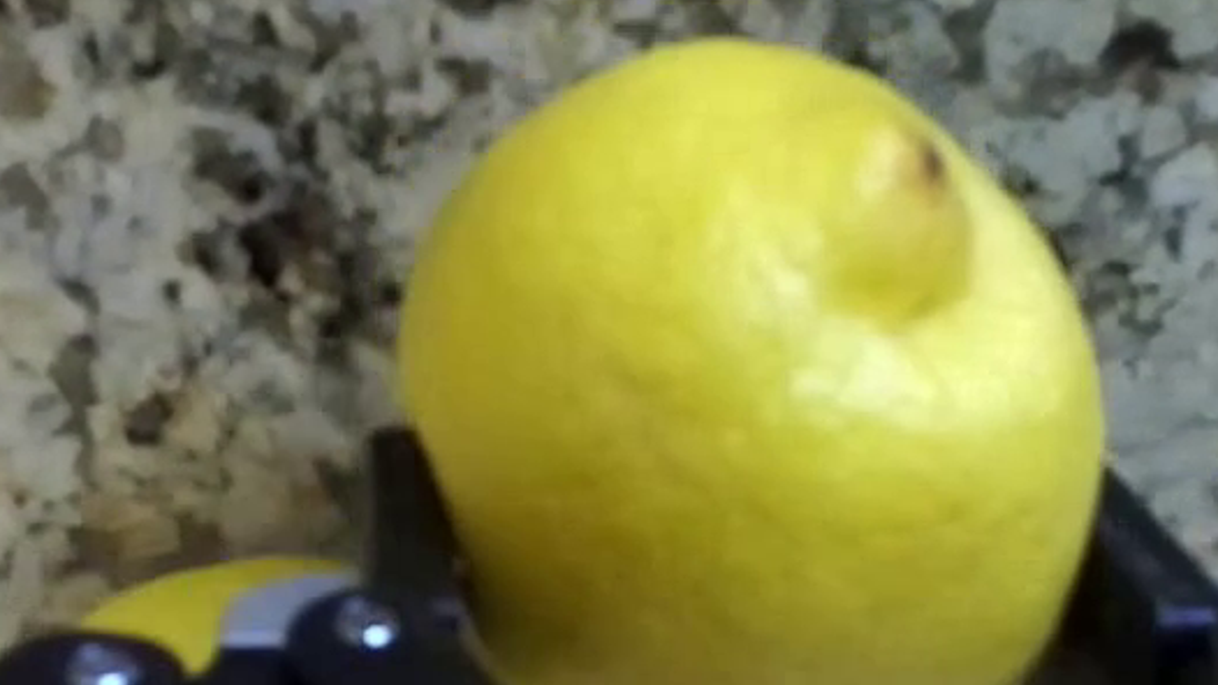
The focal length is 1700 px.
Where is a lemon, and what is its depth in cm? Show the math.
Pixel: (749, 385)
Edge pixels: (453, 519), (1077, 305)
Size in the image = √((1077 − 453)² + (519 − 305)²) = 660 px
Physical size ≈ 5.4 cm
Distance = focal length × physical size ÷ size in the image = 1700 × 5.4 ÷ 660 = 13.9 cm
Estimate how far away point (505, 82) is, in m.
0.186
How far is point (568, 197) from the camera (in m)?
0.136
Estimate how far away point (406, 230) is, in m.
0.193
